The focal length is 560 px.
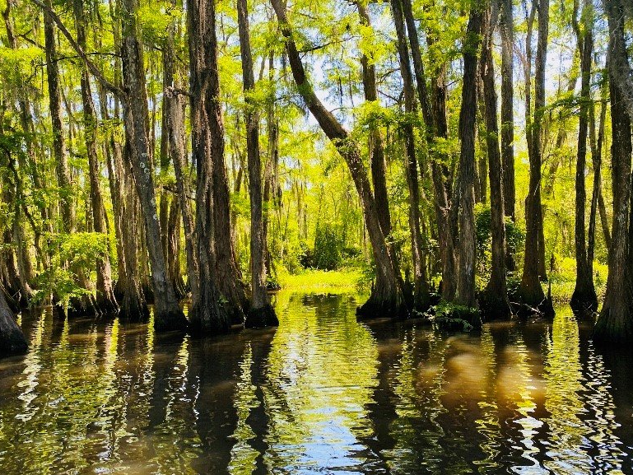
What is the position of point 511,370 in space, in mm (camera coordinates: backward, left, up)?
(-8272, -2917, -1994)

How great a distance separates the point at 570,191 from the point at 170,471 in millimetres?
23836

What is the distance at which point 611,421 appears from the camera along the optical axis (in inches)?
224

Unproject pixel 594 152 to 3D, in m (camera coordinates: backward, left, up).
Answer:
(-15.12, -7.62, 2.32)

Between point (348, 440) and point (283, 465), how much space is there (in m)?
0.83

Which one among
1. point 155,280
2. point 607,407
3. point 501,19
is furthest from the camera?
point 155,280

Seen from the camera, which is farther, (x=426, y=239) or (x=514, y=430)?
(x=426, y=239)

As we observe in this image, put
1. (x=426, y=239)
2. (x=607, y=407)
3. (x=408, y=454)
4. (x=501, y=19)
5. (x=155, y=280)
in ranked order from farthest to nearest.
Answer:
(x=426, y=239) > (x=155, y=280) > (x=501, y=19) > (x=607, y=407) > (x=408, y=454)

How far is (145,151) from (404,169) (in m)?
7.57

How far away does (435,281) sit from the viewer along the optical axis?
60.0 ft

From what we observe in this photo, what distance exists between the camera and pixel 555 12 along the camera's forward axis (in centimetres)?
1649

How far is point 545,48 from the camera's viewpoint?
14743 mm

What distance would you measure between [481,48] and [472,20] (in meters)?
1.03

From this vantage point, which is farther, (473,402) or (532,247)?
(532,247)

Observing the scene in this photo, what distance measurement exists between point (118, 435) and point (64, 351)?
21.2 feet

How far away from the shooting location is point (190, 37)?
43.6 feet

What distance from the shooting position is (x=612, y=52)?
28.2 ft

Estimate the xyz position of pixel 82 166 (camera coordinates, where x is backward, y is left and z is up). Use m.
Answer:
(-19.67, 8.21, 2.49)

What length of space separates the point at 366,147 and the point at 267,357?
854cm

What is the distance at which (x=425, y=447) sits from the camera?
16.6 ft

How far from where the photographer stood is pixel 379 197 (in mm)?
17146

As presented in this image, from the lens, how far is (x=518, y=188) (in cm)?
2777

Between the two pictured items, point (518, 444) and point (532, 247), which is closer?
point (518, 444)
